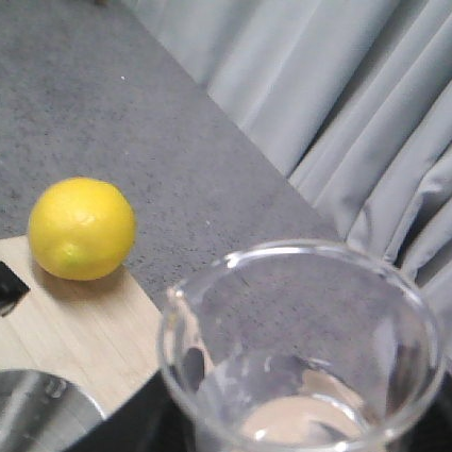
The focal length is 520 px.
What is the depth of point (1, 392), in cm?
13.9
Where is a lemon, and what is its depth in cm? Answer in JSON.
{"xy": [81, 222], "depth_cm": 31.8}
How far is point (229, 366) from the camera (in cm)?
10.9
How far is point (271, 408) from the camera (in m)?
0.12
